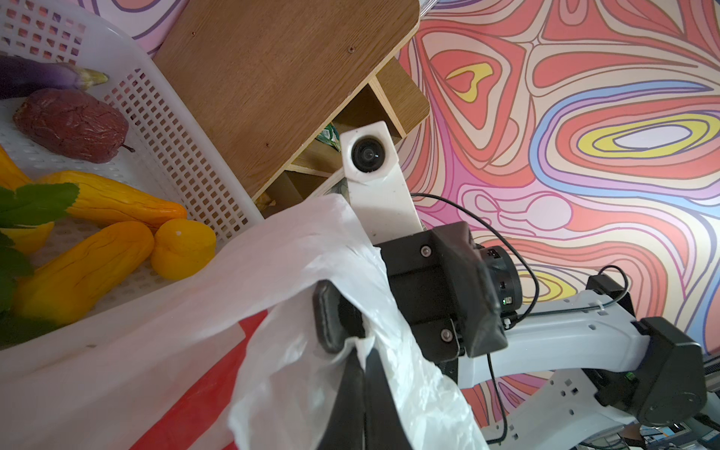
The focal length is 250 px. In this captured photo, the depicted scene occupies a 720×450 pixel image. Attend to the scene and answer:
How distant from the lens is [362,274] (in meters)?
0.10

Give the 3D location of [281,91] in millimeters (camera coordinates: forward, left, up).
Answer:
(324, 104, 156)

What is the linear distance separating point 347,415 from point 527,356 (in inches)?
10.37

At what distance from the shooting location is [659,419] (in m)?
0.24

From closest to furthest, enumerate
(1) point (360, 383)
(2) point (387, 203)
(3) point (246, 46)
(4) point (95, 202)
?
(1) point (360, 383) < (2) point (387, 203) < (4) point (95, 202) < (3) point (246, 46)

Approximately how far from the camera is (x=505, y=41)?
0.61m

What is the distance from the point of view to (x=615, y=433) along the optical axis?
0.28m

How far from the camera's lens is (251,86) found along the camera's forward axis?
1.103 feet

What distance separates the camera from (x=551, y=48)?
0.58m

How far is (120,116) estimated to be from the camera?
0.991ft

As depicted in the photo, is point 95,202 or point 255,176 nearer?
point 95,202

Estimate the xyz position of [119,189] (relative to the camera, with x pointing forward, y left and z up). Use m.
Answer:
(0.269, 0.259, 0.032)

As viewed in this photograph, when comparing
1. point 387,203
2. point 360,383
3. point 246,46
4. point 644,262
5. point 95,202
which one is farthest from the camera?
point 644,262

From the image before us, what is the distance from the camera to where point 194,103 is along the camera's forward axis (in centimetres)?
36.6

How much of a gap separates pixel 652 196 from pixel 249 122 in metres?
0.81

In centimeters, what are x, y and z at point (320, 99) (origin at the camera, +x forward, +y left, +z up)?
(31.0, 5.1, 14.0)

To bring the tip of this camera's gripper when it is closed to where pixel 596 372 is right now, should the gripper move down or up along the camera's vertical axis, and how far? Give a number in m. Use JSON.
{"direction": "down", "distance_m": 0.104}

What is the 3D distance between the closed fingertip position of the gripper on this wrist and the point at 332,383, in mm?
11

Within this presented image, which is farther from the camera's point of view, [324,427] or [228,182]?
[228,182]

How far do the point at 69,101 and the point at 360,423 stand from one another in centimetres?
39.7

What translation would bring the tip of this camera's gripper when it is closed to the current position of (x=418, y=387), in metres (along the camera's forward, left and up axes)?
(0.003, -0.022, -0.009)

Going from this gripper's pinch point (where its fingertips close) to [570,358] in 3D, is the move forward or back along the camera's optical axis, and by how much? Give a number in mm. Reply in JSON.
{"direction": "forward", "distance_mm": 154}

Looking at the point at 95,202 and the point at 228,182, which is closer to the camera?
the point at 95,202

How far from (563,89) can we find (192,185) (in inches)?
30.38

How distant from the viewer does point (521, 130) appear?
61.2 centimetres

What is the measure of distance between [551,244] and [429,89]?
1.575ft

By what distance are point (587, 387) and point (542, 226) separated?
0.41 metres
